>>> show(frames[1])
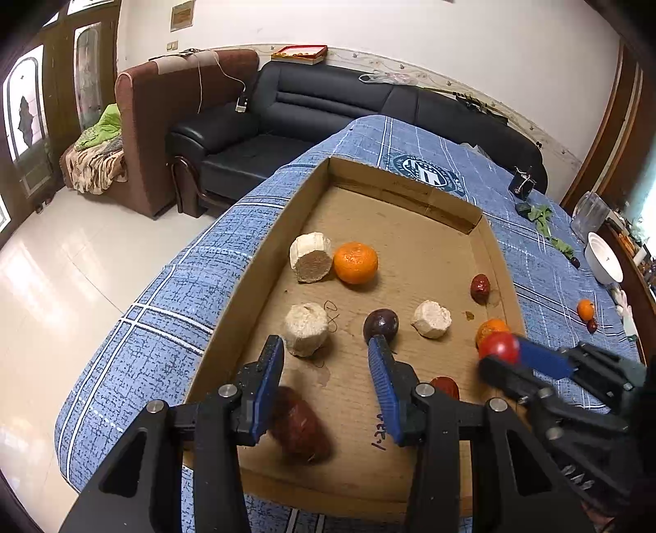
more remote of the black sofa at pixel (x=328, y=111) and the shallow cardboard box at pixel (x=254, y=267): black sofa
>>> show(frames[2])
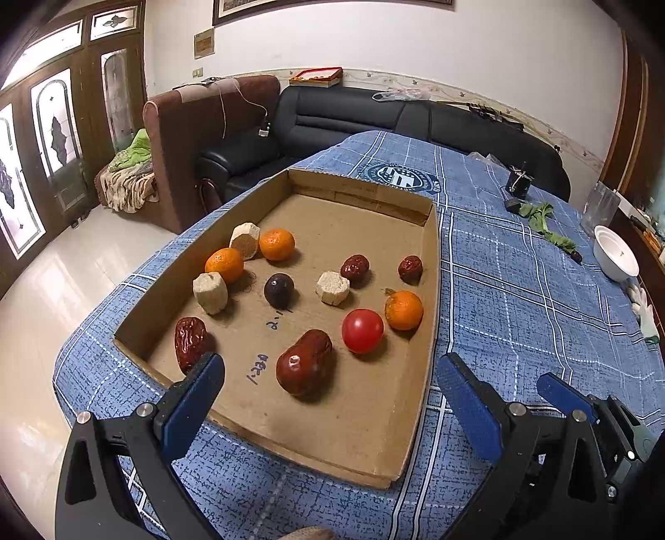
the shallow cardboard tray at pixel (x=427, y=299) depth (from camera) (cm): 19
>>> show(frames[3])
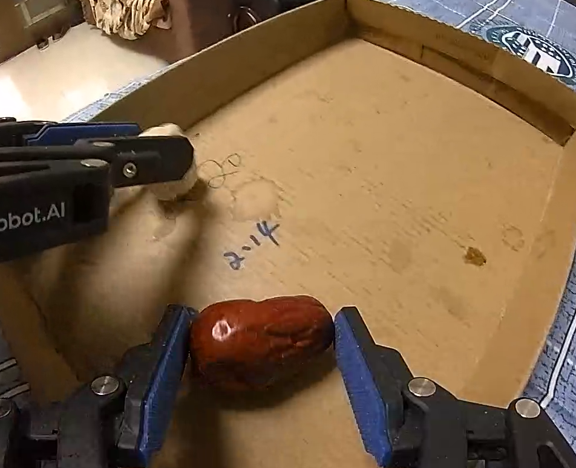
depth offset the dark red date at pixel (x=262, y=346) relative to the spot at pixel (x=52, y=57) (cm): -190
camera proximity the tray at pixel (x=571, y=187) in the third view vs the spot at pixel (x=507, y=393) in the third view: spot at pixel (x=507, y=393) in the third view
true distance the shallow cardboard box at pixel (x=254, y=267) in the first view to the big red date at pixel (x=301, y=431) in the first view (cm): 10
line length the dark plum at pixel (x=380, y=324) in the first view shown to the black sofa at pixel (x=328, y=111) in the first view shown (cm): 138
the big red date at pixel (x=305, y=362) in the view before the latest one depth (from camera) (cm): 15
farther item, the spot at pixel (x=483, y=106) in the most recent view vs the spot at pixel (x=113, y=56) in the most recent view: spot at pixel (x=113, y=56) in the most recent view
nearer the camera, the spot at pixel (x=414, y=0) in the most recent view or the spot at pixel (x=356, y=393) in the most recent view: spot at pixel (x=356, y=393) in the most recent view
